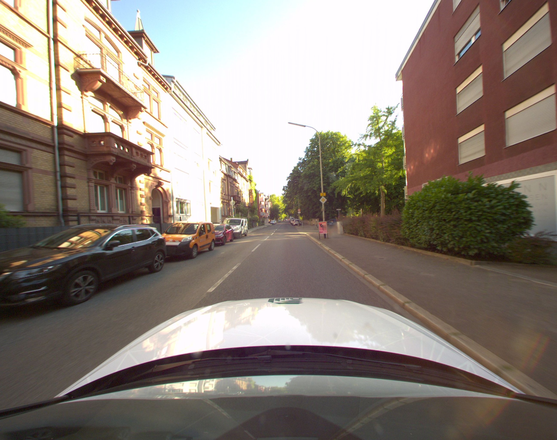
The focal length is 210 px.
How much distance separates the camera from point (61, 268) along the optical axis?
162 inches

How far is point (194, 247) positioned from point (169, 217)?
10066 millimetres

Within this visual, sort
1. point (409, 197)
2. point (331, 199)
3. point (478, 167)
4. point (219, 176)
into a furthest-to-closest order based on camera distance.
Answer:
1. point (331, 199)
2. point (219, 176)
3. point (478, 167)
4. point (409, 197)

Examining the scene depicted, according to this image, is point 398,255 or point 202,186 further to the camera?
point 202,186

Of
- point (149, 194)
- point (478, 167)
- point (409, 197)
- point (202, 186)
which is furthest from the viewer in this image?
point (202, 186)

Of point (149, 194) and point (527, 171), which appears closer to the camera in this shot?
point (527, 171)

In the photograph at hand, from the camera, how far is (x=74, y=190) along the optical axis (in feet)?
31.8

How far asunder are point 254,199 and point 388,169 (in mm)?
39956

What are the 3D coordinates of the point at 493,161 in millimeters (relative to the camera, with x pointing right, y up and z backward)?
(9461, 2544, -9329)

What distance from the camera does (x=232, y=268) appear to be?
6.66m

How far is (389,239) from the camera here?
33.8ft

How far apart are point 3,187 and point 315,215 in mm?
45136

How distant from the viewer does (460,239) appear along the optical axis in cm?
581

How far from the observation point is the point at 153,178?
16.0 metres

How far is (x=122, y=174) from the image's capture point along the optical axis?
41.7 ft

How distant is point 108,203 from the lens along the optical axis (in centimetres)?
1165

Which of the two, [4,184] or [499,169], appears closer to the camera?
[4,184]

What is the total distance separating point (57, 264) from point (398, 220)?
10737 mm

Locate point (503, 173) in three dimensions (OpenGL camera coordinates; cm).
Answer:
(942, 192, -890)

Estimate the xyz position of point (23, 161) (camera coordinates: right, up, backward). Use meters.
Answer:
(-10.11, 2.23, -8.14)

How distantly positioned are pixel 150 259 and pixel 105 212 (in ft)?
24.9

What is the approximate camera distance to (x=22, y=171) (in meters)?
8.06

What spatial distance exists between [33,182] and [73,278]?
7.50 metres
